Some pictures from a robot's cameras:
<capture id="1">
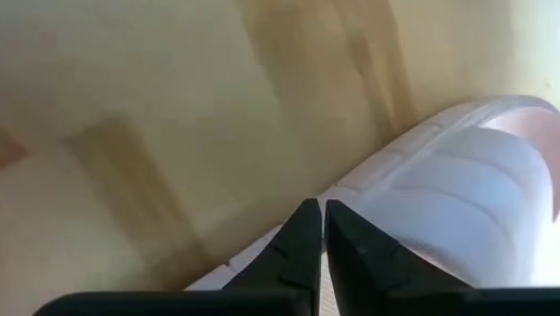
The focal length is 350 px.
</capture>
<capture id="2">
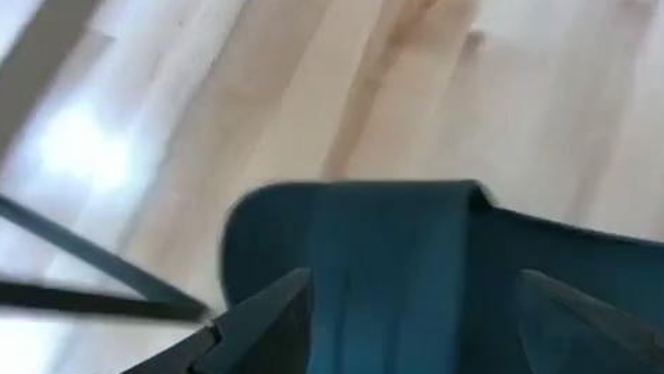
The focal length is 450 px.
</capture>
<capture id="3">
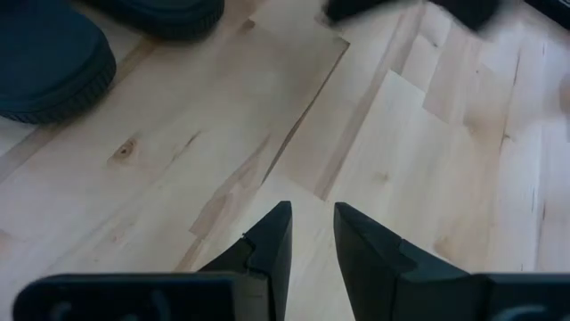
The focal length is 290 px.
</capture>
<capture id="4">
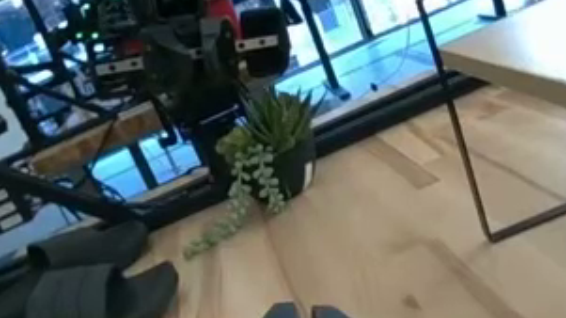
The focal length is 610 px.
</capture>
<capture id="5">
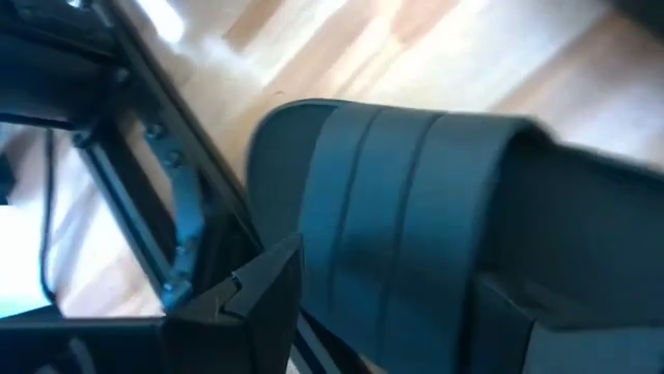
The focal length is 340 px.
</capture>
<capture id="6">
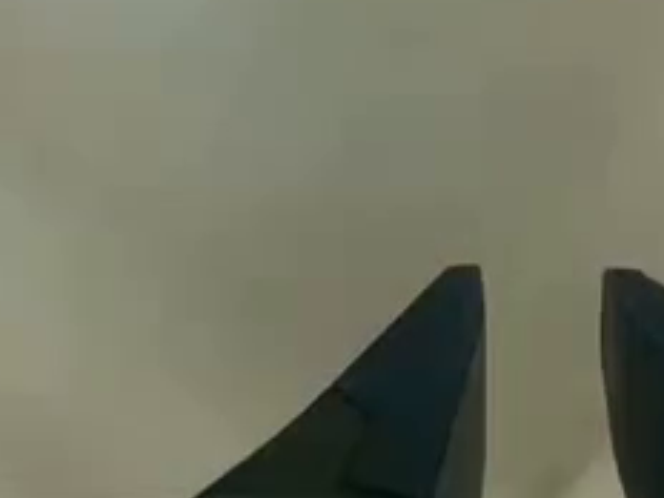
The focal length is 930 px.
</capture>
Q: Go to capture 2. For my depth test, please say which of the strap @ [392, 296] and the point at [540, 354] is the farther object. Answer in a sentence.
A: In terms of distance to the camera, between the strap @ [392, 296] and the point at [540, 354] the larger belongs to the strap @ [392, 296].
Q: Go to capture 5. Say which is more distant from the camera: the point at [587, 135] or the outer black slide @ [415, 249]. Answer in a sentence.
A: Of the point at [587, 135] and the outer black slide @ [415, 249], the more remote from the camera is the point at [587, 135].
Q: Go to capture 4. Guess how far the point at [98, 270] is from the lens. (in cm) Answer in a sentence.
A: The estimated depth of the point at [98, 270] from the camera is 53.8cm.
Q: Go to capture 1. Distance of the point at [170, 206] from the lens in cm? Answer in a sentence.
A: From the lens, the point at [170, 206] is about 11.0cm away.
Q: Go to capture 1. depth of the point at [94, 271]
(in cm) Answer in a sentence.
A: The point at [94, 271] is at a depth of 10.4cm.
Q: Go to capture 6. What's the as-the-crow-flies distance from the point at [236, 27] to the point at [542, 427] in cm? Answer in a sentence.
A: The actual distance between the point at [236, 27] and the point at [542, 427] is close to 7.4cm.
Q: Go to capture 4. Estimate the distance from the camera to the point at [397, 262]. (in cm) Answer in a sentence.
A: From where the picture was taken, the point at [397, 262] is about 46.3cm away.
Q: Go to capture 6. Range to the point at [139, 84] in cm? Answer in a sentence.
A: Looking through the camera, the point at [139, 84] is about 14.3cm away.
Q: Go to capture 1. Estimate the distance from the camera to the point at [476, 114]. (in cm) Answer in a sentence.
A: Looking through the camera, the point at [476, 114] is about 15.6cm away.
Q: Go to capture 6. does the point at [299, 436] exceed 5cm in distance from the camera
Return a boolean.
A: true
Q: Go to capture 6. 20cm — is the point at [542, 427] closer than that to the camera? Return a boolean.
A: true
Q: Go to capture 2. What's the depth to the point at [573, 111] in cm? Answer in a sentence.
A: Relative to the camera, the point at [573, 111] sits at a depth of 24.7cm.
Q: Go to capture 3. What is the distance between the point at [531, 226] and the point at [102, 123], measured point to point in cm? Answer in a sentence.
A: The segment joining the point at [531, 226] and the point at [102, 123] has a length of 36.8cm.
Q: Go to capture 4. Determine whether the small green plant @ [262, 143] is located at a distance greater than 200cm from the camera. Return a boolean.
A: false
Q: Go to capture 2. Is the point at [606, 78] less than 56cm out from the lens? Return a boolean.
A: true
